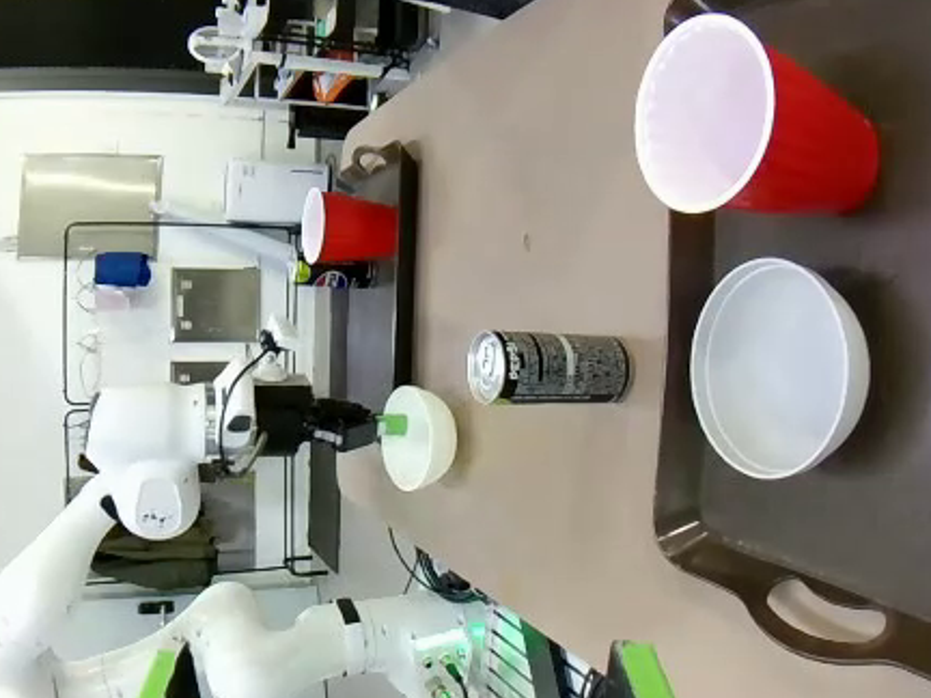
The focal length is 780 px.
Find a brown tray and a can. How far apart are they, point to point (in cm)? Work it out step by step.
Brown tray: pixel (929, 524), depth ≈ 32.4 cm
Can: pixel (513, 367), depth ≈ 52.0 cm
Gap across the image ≈ 20.7 cm
Depth gap = 52.0 - 32.4 = 19.6 cm
Distance = sqrt(gap across the image^2 + depth gap^2) = sqrt(20.7^2 + 19.6^2) = 28.5 cm
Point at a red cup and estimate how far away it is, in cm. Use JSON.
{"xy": [738, 130], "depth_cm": 34.6}
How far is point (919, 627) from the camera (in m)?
0.325
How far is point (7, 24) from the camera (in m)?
3.947
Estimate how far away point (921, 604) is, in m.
0.328
